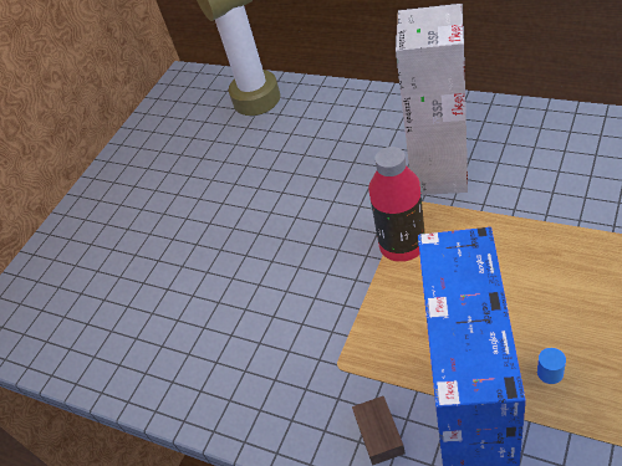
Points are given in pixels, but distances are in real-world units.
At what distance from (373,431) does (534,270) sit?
0.254 m

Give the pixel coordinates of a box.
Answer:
(433,96)

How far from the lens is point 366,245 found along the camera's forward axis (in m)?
0.805

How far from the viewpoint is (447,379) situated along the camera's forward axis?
0.461 meters

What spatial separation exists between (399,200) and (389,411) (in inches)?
8.36

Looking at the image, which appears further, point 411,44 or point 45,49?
point 45,49

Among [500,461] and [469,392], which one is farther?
[500,461]

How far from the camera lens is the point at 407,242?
75.3 cm

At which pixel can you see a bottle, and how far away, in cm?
(396, 205), 70.8 cm

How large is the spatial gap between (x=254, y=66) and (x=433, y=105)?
32.6 centimetres

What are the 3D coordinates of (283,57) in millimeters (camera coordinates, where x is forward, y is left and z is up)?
(2275, 92, 577)

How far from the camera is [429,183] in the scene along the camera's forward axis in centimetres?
82.3

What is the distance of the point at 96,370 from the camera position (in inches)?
29.99

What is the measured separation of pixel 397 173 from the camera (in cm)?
69.1

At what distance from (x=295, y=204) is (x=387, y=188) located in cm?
19.7

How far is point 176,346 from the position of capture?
0.763 m

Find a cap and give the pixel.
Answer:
[551,365]

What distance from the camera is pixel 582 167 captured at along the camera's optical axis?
0.820m

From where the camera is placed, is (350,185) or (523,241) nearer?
(523,241)

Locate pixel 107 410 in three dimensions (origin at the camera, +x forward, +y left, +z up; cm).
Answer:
(72.5, 21.6, -18.9)
